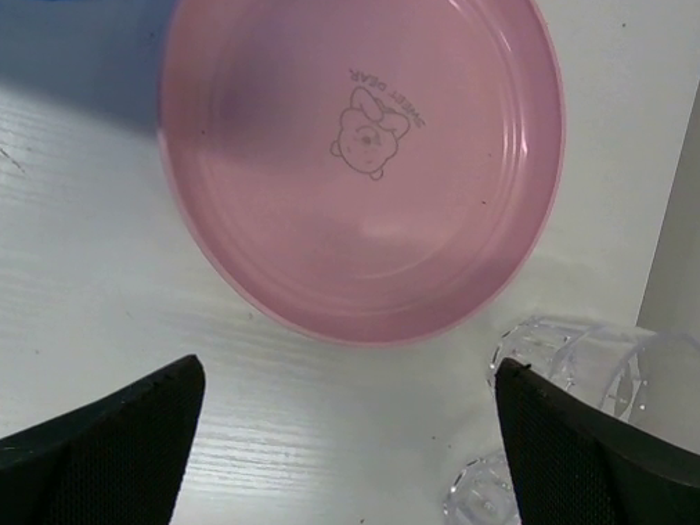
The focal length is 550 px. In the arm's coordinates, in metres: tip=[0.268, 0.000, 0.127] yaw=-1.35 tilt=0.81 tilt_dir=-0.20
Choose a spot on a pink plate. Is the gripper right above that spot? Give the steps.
Pink plate: at (361, 122)
Going straight down, the gripper lands at: (271, 315)
Gap right in the picture ≈ 0.050 m
Gap up in the picture ≈ 0.086 m
Picture right, in the arm's axes = (cos(yaw), sin(yaw)) = (cos(-1.35), sin(-1.35)) = (0.219, -0.976)
Picture up, in the arm's axes = (-sin(yaw), cos(yaw)) = (0.976, 0.219)
Move = gap right * picture right + gap up * picture up = 0.050 * (0.219, -0.976) + 0.086 * (0.976, 0.219) = (0.095, -0.030) m
Target = tip + move = (0.268, 0.000) + (0.095, -0.030) = (0.363, -0.030) m
Length of the move = sqrt(0.095^2 + (-0.030)^2) = 0.100 m
Lined up (within 0.02 m)? 0.100 >= 0.02, so no
